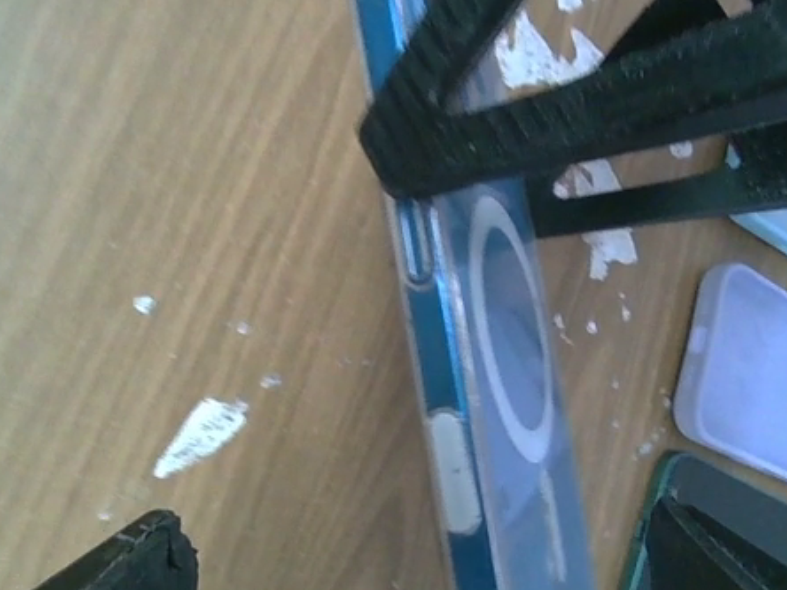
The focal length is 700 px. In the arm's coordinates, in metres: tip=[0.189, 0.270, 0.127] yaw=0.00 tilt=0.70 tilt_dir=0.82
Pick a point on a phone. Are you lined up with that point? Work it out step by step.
Phone: at (497, 433)
Spot straight below the gripper: (221, 436)
Gap right in the image ~ 0.023 m
Gap up in the image ~ 0.012 m
Image right, in the arm's axes = (cos(yaw), sin(yaw)) = (cos(0.00), sin(0.00)) = (1.000, 0.000)
Image up, in the arm's axes = (-sin(yaw), cos(yaw)) = (0.000, 1.000)
Move = gap right * image right + gap up * image up = 0.023 * (1.000, 0.000) + 0.012 * (0.000, 1.000) = (0.023, 0.012) m
Goal = tip + move = (0.189, 0.270) + (0.023, 0.012) = (0.212, 0.282) m
Length of the move = sqrt(0.023**2 + 0.012**2) = 0.026 m
Lined up (within 0.02 m)? 0.026 >= 0.02, so no
